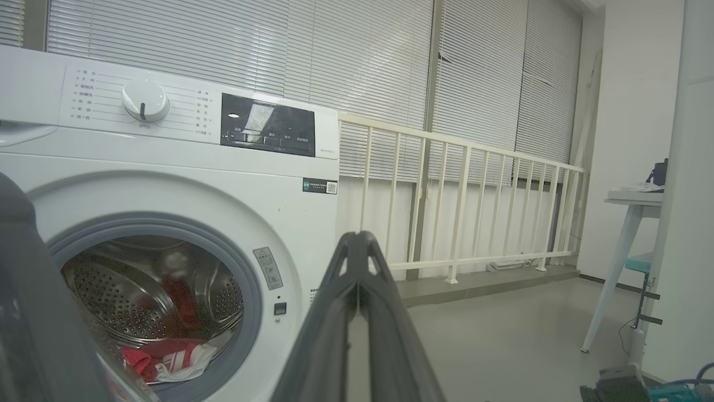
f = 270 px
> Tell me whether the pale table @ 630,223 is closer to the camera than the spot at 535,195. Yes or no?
yes
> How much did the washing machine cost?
I can't tell from the photo.
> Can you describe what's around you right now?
I'm in front of a white front-loading washing machine with its door open and some laundry inside. Behind it are windows covered by blinds and a pale metal railing. Off to the right, part of a light-coloured table stands on a grey floor.
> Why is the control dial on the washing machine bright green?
The dial isn't green; it's white.
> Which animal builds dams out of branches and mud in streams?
Beavers build dams out of branches and mud.
